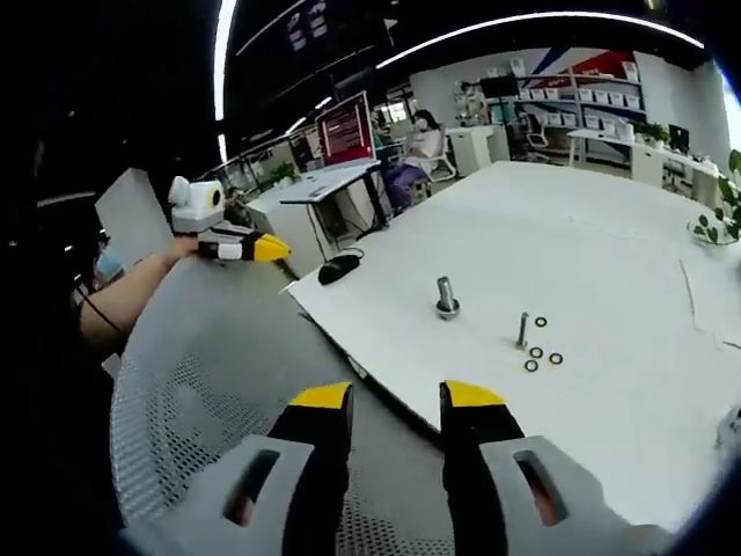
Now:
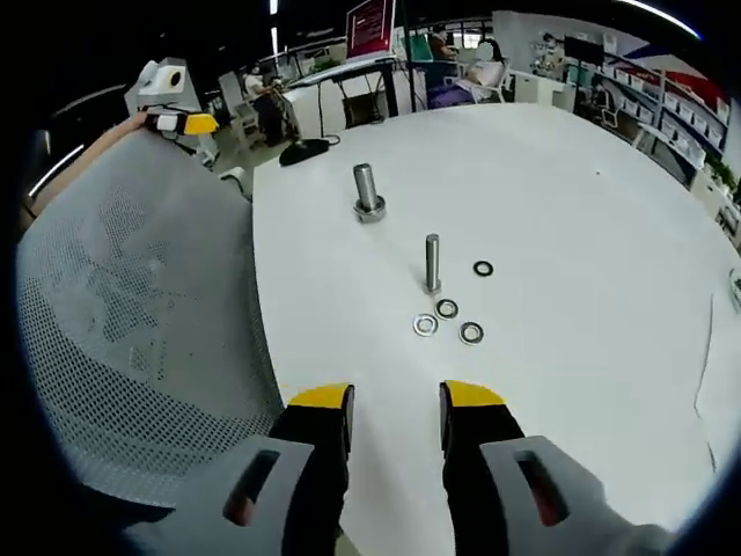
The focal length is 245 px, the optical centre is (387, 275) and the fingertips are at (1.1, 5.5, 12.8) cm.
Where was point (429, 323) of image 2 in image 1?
[532, 365]
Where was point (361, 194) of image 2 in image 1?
[443, 300]
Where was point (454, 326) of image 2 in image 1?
[545, 360]
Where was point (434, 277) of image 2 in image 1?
[524, 338]
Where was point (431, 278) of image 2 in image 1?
[522, 339]
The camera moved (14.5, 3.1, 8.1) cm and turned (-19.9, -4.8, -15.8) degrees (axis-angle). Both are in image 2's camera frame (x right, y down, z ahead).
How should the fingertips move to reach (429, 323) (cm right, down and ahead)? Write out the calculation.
Match in image 1: (532, 365)
Lens distortion: too large to triangulate
Depth by eye ≈ 19.1 cm
Right of the camera = (x - centre x) * depth / focal length = (429 - 387) * 19.1 / 245 = 3.3 cm
Down from the camera = (y - centre y) * depth / focal length = (323 - 275) * 19.1 / 245 = 3.7 cm
Offset = (right, down, depth) - fingertips = (3.3, 3.7, 19.1) - (1.1, 5.5, 12.8) = (2.2, -1.8, 6.3) cm
Between the fingers? no
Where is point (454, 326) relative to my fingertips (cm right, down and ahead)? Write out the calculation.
Match in image 1: (545, 360)
Lens distortion: too large to triangulate
Depth by eye ≈ 18.6 cm
Right of the camera ≈ 5.3 cm
Down from the camera ≈ 4.0 cm
Offset = (right, down, depth) - fingertips = (5.3, 4.0, 18.6) - (1.1, 5.5, 12.8) = (4.2, -1.5, 5.8) cm
Between the fingers? no
